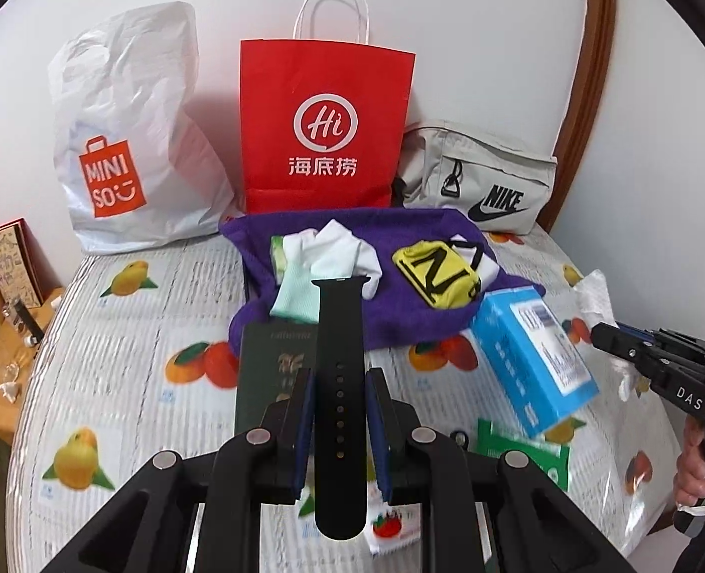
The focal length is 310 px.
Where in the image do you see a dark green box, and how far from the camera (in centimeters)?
(274, 372), 20.7 centimeters

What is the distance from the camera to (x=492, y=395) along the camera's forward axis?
28.8 centimetres

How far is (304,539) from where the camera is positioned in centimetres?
16.9

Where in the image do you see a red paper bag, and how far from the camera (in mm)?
[326, 126], 373 mm

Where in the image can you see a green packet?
(520, 447)

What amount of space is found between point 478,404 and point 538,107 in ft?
2.17

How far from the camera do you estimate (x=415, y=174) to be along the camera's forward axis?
478mm

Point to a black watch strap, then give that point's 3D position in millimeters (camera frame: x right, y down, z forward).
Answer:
(339, 322), at (-6, 15, 131)

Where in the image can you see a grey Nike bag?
(484,181)

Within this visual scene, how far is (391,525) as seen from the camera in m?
0.18

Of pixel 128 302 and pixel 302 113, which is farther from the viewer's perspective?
pixel 302 113

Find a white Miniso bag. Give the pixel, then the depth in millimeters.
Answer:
[138, 141], 247 millimeters

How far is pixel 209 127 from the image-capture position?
1.373 ft

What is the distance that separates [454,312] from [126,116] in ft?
1.36

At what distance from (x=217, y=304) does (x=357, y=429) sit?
0.27m

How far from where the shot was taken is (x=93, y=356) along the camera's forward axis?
23.7 cm

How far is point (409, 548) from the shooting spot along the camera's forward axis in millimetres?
171

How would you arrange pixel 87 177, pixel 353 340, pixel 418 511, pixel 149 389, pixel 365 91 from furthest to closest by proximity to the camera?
pixel 365 91 → pixel 87 177 → pixel 149 389 → pixel 418 511 → pixel 353 340

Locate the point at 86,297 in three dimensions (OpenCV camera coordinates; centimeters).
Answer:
(-34.3, 1.0, 28.9)

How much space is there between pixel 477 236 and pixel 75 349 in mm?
558

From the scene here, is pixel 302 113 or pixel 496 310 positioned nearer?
pixel 496 310

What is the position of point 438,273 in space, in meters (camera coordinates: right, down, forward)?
(0.105, -0.016, 0.366)

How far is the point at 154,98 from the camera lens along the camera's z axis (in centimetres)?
23.2
